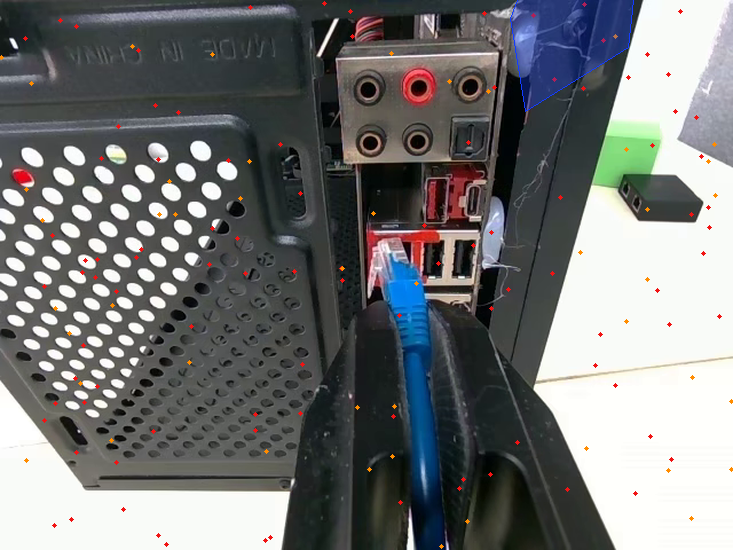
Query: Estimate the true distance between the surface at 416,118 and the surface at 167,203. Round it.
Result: about 0.07 m
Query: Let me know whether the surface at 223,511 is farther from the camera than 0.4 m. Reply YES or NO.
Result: NO
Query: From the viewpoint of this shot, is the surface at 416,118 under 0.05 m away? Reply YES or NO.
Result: NO
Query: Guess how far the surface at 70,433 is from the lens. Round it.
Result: about 0.18 m
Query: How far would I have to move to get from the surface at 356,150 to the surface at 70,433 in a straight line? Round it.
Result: about 0.16 m
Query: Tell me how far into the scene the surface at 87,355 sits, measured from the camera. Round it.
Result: about 0.15 m
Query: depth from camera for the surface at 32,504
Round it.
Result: about 0.20 m
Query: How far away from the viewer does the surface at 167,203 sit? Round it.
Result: about 0.12 m
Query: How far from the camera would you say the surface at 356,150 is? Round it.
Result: about 0.11 m
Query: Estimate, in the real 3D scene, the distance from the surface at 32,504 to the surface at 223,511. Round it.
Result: about 0.09 m
